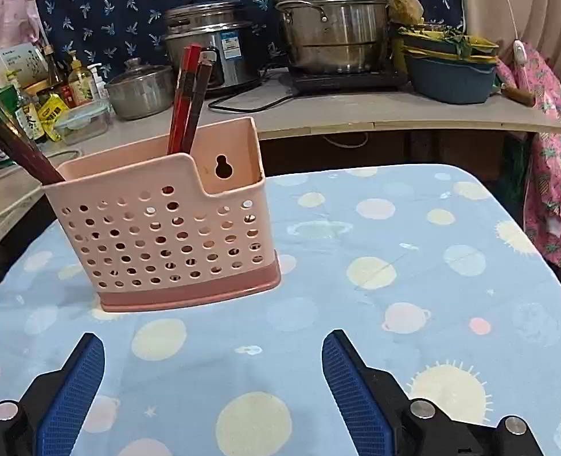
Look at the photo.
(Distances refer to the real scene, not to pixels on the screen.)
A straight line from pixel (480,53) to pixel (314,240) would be 59.8 centimetres long.
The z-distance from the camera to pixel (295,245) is 38.4 centimetres.
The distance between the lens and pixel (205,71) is 21.1 centimetres.
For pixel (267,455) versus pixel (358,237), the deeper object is pixel (358,237).
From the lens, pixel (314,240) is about 38.8 centimetres away.
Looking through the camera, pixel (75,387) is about 7.8 centimetres away.
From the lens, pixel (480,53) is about 60.3 centimetres away.
